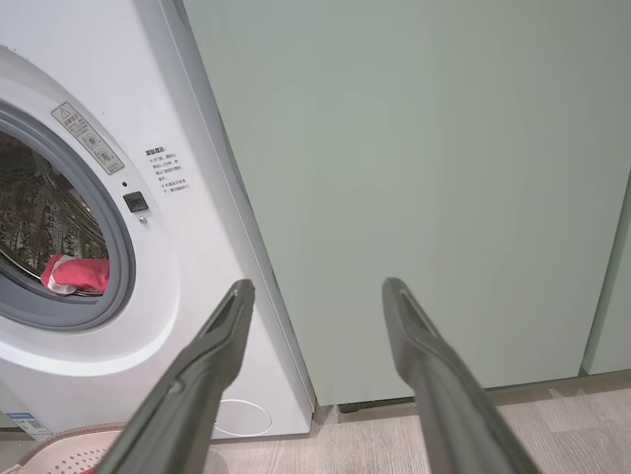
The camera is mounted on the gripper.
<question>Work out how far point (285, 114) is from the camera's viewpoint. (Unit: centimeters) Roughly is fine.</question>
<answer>33 centimeters, roughly.</answer>
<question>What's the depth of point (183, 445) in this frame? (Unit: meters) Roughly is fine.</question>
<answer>It's roughly 0.06 meters from the lens.</answer>
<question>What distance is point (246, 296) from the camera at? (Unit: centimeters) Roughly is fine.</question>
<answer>The depth is 10 centimeters.</answer>
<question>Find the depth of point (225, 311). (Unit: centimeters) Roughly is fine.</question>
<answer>Point (225, 311) sits about 10 centimeters away.</answer>
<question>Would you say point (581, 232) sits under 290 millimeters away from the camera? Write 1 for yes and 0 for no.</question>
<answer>0</answer>
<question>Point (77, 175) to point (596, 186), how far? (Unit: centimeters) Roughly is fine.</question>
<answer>Around 59 centimeters.</answer>
